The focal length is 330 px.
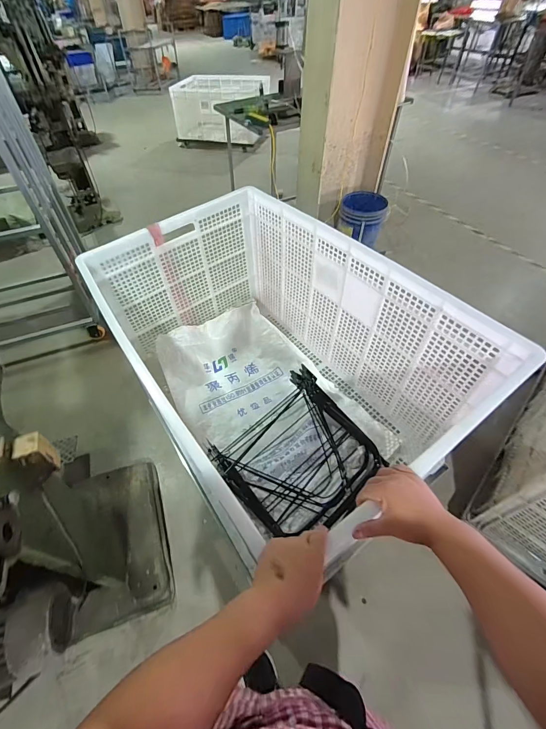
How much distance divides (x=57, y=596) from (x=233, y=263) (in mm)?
1108

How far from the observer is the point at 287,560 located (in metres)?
0.452

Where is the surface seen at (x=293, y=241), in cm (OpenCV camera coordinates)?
(6.3, -41.5, 109.0)

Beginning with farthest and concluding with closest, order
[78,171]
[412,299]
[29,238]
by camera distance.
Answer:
[78,171] > [29,238] > [412,299]

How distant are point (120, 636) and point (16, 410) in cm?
99.4

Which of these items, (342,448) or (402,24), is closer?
(342,448)

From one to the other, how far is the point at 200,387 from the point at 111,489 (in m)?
0.508

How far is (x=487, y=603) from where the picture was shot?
402mm

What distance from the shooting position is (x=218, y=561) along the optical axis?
1.177 metres

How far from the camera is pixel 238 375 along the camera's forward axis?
48.99 inches

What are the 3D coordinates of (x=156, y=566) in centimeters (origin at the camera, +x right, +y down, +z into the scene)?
(-38.4, 65.2, 108.8)

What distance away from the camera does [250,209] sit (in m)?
1.144

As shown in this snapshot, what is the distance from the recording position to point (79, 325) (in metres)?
1.814

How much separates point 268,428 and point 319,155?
61.11 inches

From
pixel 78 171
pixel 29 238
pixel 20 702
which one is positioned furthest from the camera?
pixel 78 171

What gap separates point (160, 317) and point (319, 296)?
596 millimetres

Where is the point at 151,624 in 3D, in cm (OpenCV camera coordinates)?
(-39.4, 82.4, 107.6)

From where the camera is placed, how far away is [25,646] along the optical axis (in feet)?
1.959

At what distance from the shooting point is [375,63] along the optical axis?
1555 millimetres

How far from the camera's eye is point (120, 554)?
1.069 meters

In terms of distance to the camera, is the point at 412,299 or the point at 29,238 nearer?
the point at 412,299

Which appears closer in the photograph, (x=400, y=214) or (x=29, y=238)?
(x=29, y=238)
